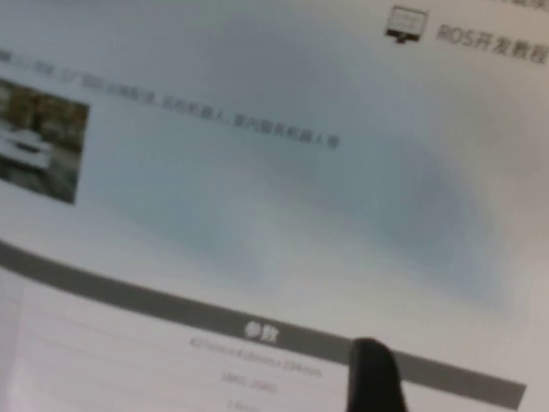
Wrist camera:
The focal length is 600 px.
the point at column 312, row 266 z-depth ... 6.3 inches.
camera-nearest of the point at column 130, row 219 and the point at column 479, row 0 ... The point at column 479, row 0.
distance from camera to the point at column 174, row 159 ... 6.4 inches.
the point at column 440, row 133 camera range ... 5.8 inches.
